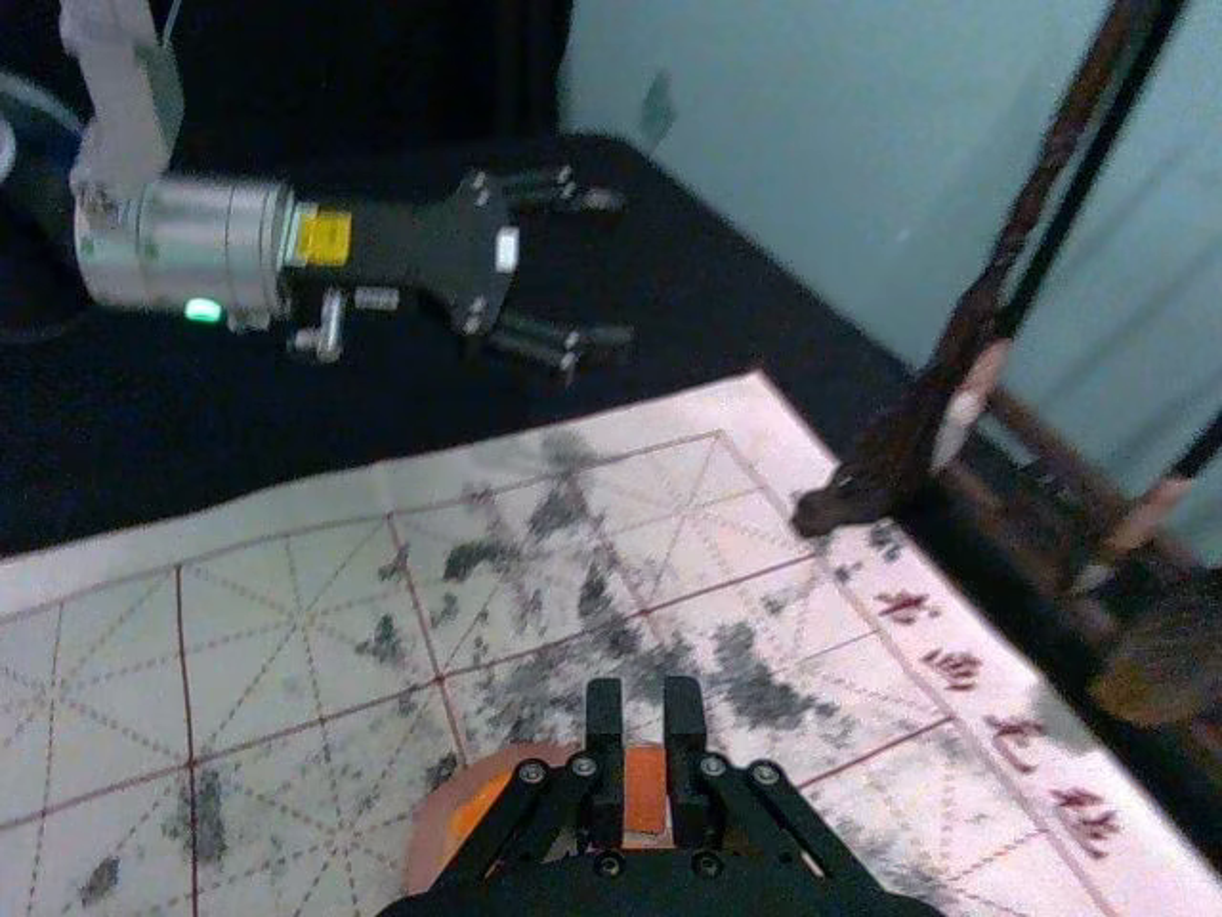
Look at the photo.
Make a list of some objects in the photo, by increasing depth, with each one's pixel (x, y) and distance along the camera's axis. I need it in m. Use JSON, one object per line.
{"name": "calligraphy brush", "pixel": [1165, 667], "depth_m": 0.238}
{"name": "calligraphy brush", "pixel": [1140, 522], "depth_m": 0.255}
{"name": "white calligraphy practice sheet", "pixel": [251, 703], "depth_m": 0.306}

